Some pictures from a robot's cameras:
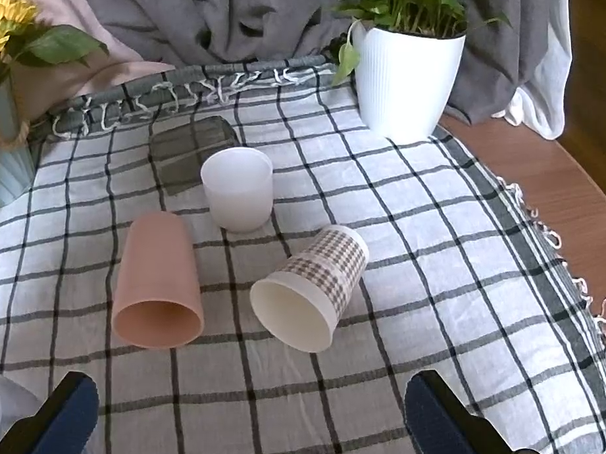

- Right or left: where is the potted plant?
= right
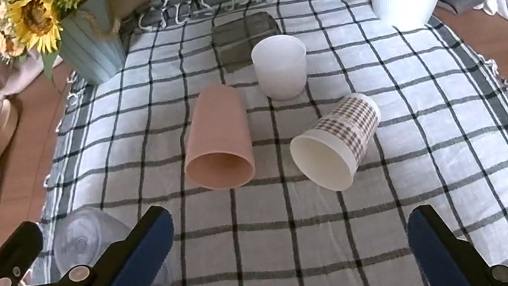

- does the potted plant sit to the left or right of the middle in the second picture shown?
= left
